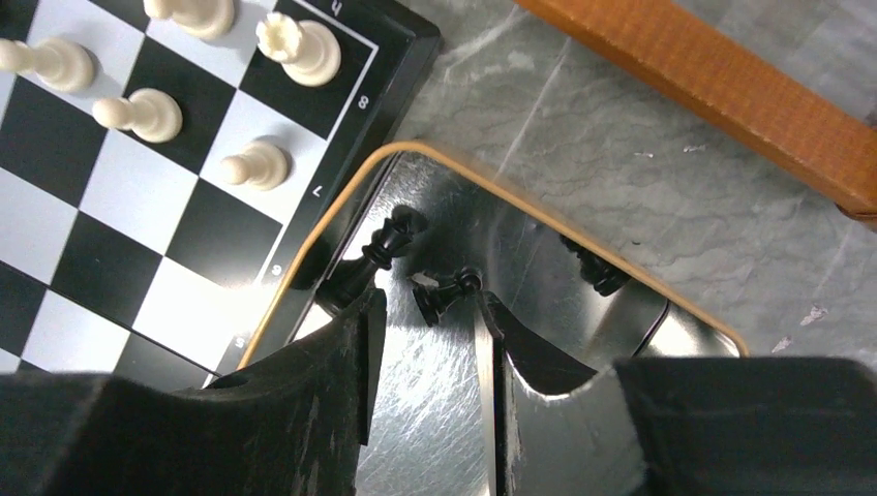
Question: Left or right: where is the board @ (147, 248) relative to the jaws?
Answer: left

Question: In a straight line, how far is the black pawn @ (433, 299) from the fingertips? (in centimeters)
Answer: 1.2 centimeters

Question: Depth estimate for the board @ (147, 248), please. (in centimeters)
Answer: 15.3 centimeters

